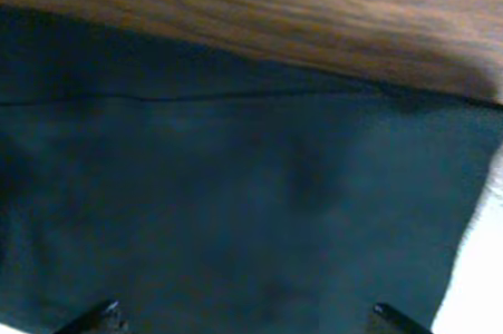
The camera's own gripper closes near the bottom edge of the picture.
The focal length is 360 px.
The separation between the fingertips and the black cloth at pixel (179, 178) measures 87 millimeters.
